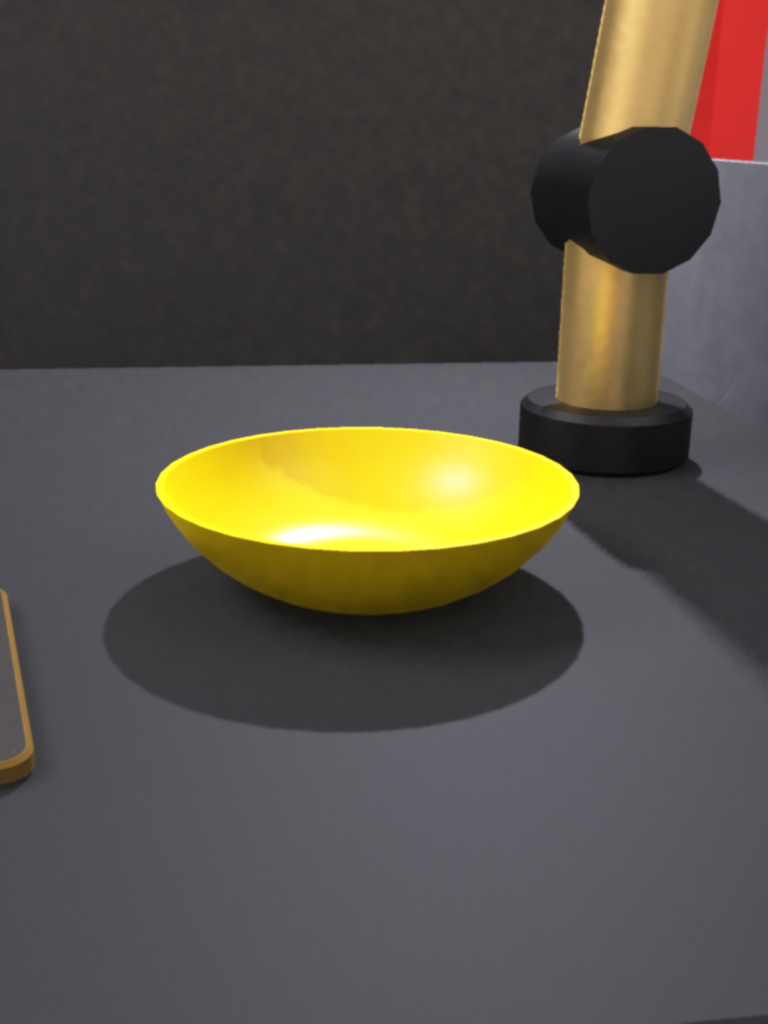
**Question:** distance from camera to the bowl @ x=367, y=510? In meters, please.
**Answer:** 0.559

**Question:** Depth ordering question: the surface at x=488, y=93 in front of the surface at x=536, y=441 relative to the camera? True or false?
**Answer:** False

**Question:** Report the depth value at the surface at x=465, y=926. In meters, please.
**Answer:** 0.287

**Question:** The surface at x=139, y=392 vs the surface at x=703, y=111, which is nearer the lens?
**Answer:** surface at x=139, y=392

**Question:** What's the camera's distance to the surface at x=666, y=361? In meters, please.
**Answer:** 0.925

